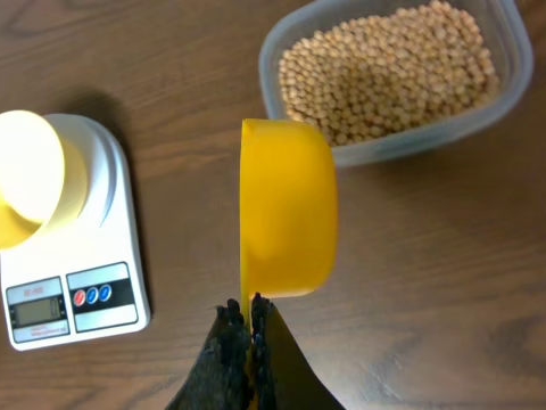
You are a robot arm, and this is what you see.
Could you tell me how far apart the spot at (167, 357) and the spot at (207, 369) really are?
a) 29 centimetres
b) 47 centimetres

a) 29 centimetres

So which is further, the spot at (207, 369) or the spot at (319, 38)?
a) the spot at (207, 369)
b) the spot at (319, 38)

b) the spot at (319, 38)

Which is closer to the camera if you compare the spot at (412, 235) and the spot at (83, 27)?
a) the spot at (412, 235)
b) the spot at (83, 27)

a) the spot at (412, 235)

